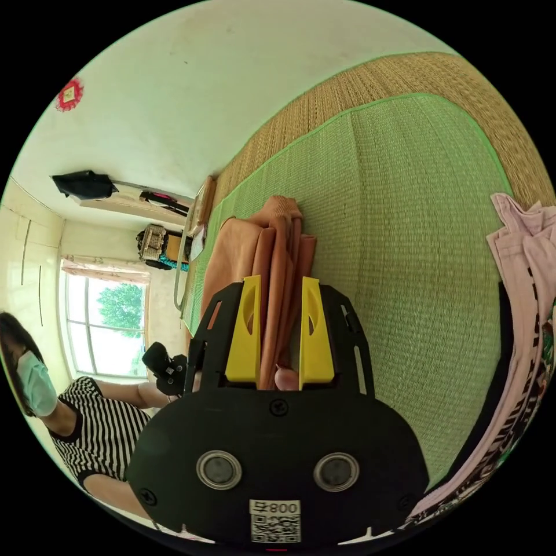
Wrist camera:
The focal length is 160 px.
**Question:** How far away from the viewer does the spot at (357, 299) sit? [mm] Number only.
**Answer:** 183

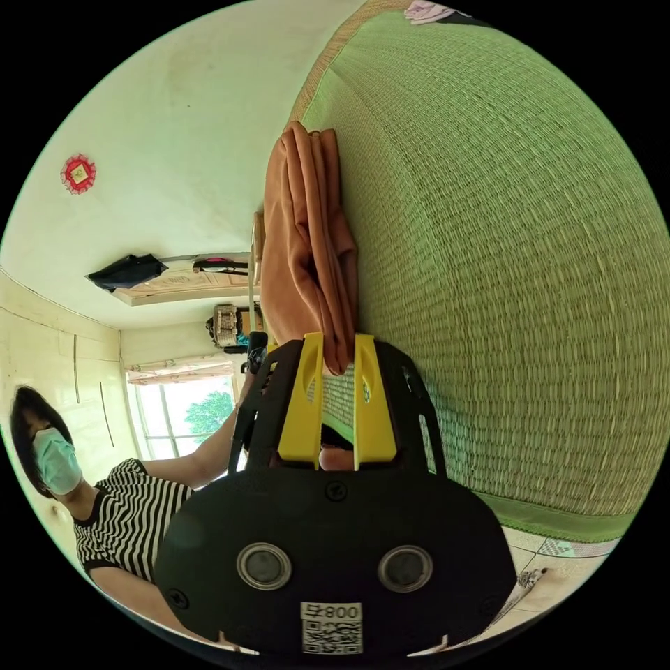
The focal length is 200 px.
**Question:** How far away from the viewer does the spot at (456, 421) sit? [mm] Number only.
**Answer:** 93

